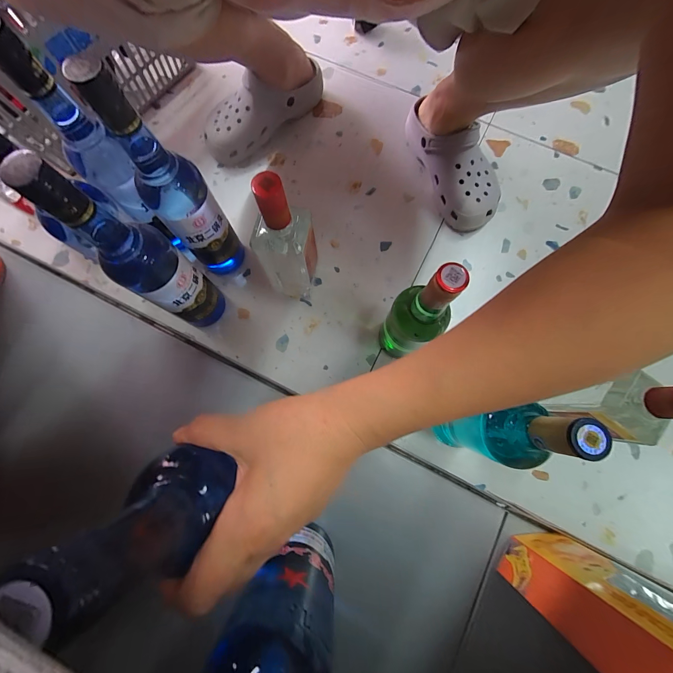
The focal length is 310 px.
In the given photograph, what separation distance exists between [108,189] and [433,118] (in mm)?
469

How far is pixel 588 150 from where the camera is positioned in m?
0.589

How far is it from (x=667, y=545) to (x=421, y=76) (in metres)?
0.886

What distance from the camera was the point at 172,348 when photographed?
0.402 m

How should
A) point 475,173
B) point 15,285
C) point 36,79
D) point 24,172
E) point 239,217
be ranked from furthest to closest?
point 239,217, point 475,173, point 15,285, point 36,79, point 24,172

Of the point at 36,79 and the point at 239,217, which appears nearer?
the point at 36,79

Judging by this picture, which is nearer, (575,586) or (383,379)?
(383,379)

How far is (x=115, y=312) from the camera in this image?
0.410 m

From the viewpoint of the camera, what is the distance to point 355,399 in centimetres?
18.1

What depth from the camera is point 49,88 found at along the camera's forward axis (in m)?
0.293

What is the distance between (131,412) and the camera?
36.7cm

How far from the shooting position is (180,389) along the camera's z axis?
15.03 inches

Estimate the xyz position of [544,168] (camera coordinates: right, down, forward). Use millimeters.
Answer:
(373, -302, 553)

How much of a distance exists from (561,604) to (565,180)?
2.028ft

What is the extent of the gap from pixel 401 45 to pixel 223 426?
79.1 cm

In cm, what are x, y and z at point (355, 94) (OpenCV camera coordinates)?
(3.7, -47.8, 61.2)

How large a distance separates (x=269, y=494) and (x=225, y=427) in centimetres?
5.3

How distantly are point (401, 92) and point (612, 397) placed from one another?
2.022ft

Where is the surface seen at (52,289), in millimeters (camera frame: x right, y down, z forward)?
(-377, -62, 410)

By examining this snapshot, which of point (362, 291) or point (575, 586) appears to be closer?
point (575, 586)

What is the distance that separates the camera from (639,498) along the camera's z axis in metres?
0.426

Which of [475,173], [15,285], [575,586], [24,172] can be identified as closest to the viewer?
[24,172]

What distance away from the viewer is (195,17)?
29.8cm
